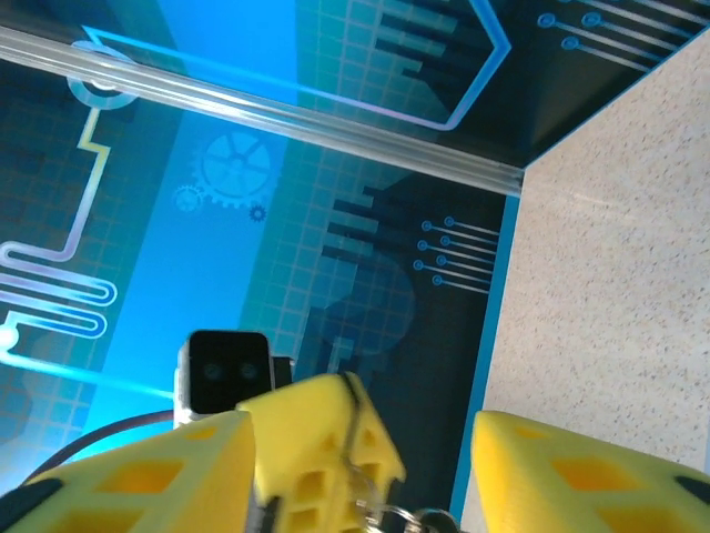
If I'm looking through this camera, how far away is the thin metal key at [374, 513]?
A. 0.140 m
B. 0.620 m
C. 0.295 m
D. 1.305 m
A

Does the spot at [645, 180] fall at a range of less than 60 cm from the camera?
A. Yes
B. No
A

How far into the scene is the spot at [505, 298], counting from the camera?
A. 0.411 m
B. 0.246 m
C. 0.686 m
C

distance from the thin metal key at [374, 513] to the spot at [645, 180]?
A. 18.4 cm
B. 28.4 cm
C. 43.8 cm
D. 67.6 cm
C

